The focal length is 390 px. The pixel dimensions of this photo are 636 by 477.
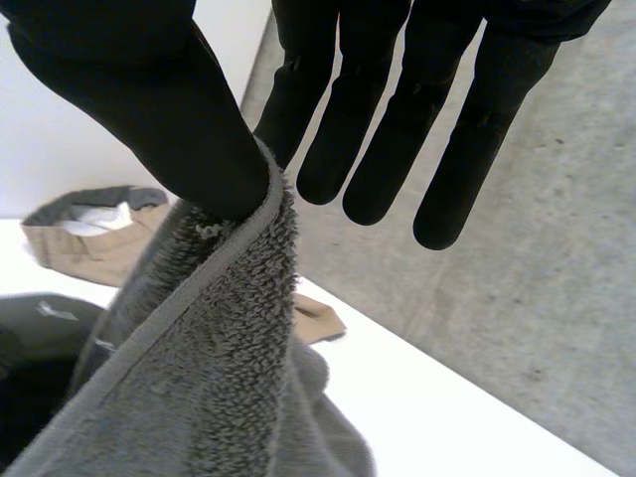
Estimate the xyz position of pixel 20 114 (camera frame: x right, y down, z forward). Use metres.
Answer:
(-0.438, -0.180, 0.578)

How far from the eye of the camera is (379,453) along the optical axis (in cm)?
45.4

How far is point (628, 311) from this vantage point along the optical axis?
0.57m

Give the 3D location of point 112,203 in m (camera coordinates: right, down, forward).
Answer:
(-0.365, -0.058, 0.705)

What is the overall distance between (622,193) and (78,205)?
0.86 m

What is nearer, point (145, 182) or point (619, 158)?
point (619, 158)

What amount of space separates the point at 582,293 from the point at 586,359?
10.4 cm

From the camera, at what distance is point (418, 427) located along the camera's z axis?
51.7 cm

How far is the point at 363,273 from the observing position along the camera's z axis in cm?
78.1

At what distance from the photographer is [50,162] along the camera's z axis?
0.64 metres

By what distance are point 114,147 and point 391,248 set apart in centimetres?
54.1

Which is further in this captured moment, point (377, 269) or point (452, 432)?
point (377, 269)

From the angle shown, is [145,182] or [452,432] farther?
[145,182]

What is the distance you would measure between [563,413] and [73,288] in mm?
760

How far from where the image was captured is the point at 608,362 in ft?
1.94

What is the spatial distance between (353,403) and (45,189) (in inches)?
23.47

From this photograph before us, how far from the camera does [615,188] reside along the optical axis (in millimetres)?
568

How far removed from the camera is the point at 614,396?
1.935ft

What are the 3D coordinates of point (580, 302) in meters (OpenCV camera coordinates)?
(0.414, 0.105, 0.602)

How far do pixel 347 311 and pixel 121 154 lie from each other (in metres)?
0.51

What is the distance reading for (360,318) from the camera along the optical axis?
0.72 m
